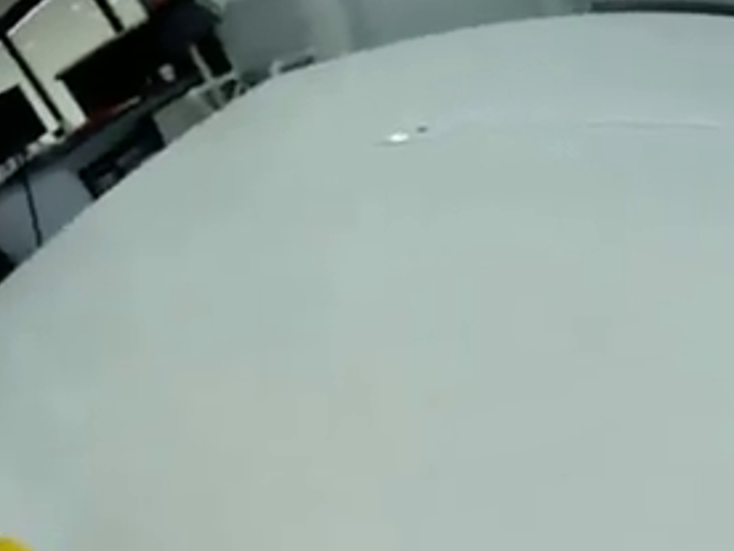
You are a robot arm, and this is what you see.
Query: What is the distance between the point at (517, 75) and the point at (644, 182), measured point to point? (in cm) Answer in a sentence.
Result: distance from the point at (517, 75) to the point at (644, 182) is roughly 30.0 cm
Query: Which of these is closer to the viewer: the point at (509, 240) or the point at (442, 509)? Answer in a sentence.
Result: Looking at the point at (509, 240) and the point at (442, 509), the camera sits closer to the point at (442, 509).
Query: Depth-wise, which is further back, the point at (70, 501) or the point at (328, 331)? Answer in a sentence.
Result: Comparing the point at (70, 501) with the point at (328, 331), the object at greater depth is the point at (328, 331).
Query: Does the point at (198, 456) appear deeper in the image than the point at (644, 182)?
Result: no
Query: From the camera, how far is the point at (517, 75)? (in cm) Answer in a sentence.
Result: From the viewpoint of this photo, the point at (517, 75) is 55.0 cm away.
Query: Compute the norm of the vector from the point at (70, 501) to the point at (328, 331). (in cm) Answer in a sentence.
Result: As the crow flies, the point at (70, 501) to the point at (328, 331) is 13.6 cm.
